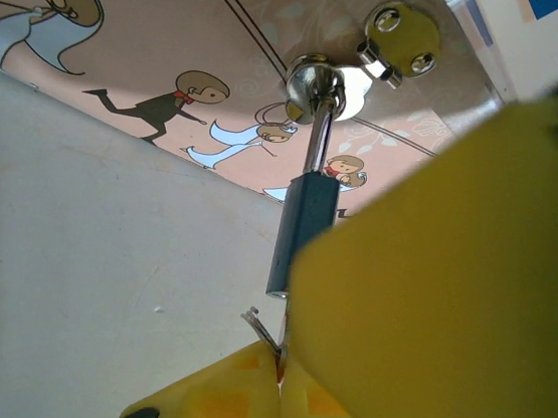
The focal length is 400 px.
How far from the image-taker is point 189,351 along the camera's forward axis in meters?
0.110

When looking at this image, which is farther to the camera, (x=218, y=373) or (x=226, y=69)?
(x=226, y=69)

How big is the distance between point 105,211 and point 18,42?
0.043 metres

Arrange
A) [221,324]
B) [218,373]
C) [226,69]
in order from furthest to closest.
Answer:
[221,324]
[226,69]
[218,373]

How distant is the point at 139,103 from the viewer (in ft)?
0.350

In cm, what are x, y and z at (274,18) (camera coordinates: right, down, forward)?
(-0.1, -3.9, 8.2)

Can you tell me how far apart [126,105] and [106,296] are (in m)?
0.051

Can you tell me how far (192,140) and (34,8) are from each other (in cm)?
5.2

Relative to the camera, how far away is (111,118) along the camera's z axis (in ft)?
0.364

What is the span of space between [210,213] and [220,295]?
28mm

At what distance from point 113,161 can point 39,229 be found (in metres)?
0.029

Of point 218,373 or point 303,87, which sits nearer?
point 218,373

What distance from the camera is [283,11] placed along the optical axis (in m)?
0.080

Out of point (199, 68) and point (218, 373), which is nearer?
point (218, 373)

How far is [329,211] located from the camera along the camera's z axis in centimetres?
8.4

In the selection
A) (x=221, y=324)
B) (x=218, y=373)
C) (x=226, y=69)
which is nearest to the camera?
(x=218, y=373)

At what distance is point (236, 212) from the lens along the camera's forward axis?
0.143 m

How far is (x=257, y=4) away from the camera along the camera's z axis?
7.9 cm

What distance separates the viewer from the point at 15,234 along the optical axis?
8.6 centimetres

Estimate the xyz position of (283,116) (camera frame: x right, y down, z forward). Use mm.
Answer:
(1, -26, 109)

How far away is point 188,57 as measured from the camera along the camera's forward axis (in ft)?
0.301

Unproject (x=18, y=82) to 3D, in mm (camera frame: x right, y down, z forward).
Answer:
(-65, -31, 98)

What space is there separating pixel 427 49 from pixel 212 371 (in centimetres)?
8.3
